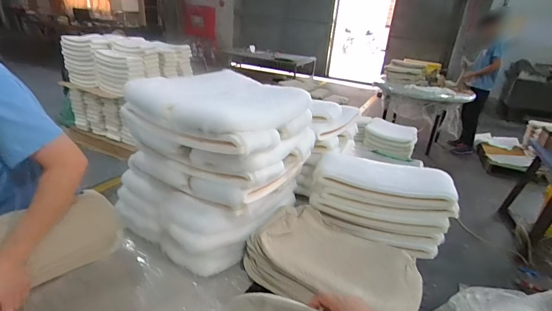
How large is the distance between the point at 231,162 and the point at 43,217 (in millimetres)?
496

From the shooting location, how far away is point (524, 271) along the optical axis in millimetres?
2025

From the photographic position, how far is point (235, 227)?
97.6 centimetres

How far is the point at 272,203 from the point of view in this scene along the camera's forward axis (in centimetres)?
108.2

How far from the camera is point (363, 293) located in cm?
86.3

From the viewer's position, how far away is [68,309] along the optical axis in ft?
2.883

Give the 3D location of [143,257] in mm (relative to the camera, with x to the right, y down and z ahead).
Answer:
(-437, 335, 1092)

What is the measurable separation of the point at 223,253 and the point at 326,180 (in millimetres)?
424

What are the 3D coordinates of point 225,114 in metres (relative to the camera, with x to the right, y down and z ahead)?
(-0.153, -0.123, 1.008)

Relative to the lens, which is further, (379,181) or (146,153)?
(379,181)

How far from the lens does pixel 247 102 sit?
1015 mm

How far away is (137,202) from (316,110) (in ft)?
2.708

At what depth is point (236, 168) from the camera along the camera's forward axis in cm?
83.8

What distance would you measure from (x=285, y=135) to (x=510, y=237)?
2.260 meters

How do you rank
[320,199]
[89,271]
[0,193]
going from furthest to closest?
[320,199]
[89,271]
[0,193]

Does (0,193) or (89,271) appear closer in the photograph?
(0,193)

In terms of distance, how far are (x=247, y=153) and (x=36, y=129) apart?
0.494m

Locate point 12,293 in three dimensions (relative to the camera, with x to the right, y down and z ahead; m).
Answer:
(-0.625, 0.326, 0.784)

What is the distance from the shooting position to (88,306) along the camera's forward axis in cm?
90.5

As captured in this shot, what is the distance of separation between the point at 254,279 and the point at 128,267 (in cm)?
39.9

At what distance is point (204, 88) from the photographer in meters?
1.017

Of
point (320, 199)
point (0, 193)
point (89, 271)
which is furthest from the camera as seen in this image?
point (320, 199)

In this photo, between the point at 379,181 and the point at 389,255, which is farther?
the point at 379,181
